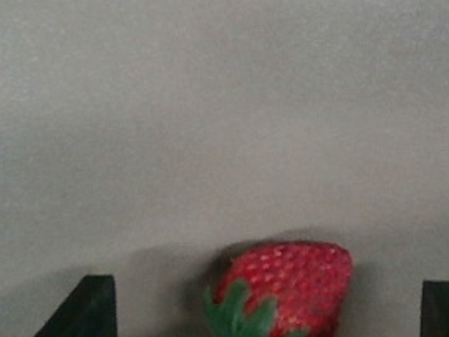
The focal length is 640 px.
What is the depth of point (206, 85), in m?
0.166
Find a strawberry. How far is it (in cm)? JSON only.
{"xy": [272, 309], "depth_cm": 14.8}
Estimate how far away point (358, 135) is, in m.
0.172
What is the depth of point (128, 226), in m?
0.165
